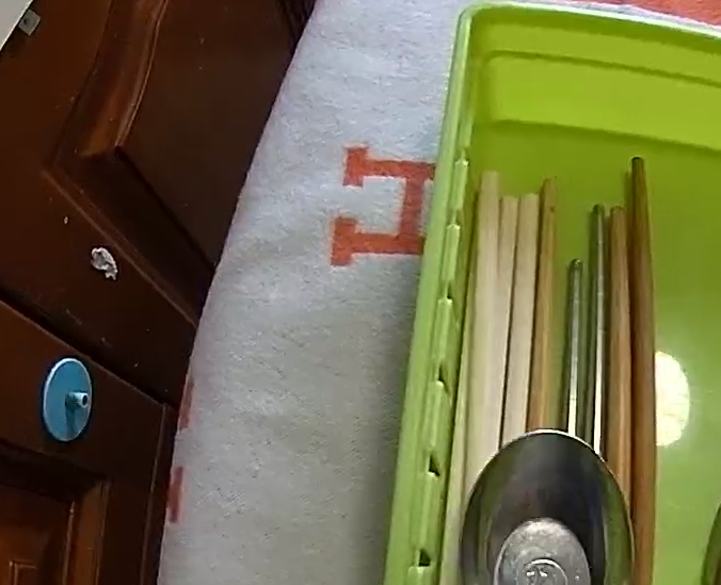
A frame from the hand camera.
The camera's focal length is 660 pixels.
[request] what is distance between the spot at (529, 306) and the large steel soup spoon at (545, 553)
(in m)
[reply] 0.068 metres.
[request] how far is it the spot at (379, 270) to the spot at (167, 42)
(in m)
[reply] 0.235 metres.
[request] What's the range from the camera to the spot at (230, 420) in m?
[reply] 0.179 metres.
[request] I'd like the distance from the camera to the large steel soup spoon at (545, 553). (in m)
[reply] 0.128 metres.
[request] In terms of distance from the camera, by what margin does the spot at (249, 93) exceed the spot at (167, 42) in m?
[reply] 0.112 metres.
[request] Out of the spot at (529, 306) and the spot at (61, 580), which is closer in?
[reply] The spot at (529, 306).
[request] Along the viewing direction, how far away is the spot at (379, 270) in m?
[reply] 0.192 metres.
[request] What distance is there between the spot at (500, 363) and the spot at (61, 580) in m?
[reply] 0.235 metres.
